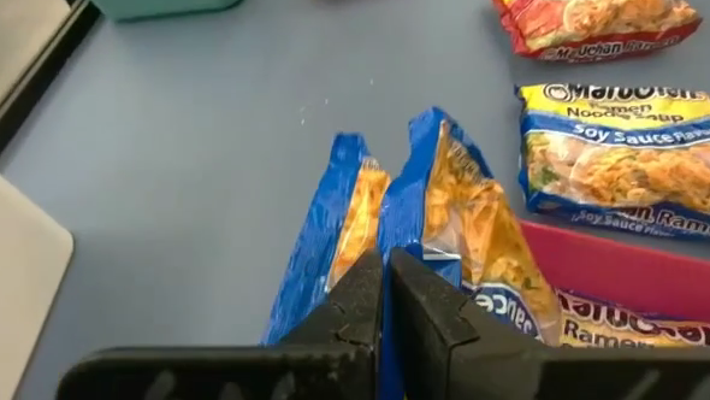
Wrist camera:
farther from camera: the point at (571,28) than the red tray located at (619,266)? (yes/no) Yes.
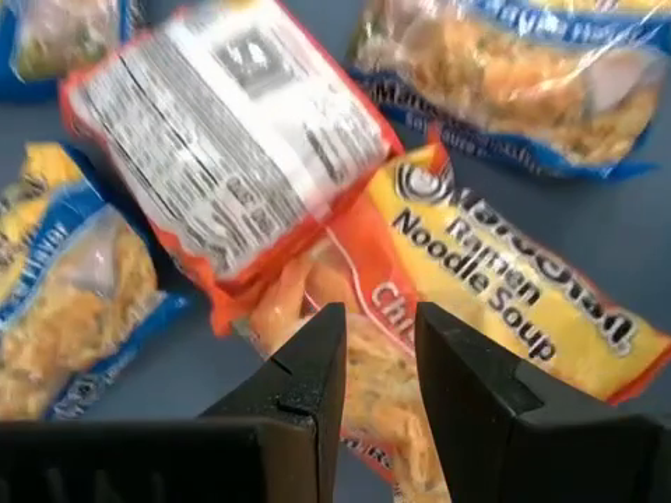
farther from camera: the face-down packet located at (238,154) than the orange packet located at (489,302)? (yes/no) Yes.
